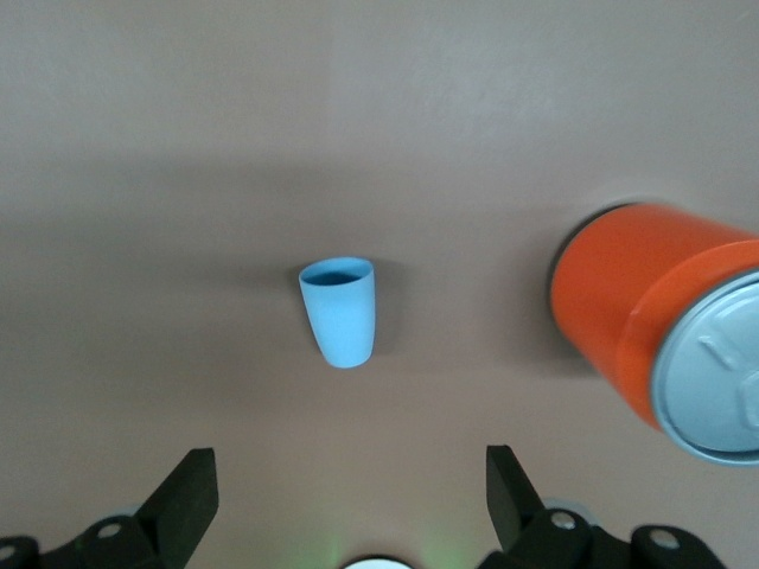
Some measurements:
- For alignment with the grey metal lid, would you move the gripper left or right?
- Right
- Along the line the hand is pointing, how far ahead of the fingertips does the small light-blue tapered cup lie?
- 31 centimeters
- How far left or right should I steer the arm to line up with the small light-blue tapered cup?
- Left: 3 centimeters
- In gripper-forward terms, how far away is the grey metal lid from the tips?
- 16 centimeters
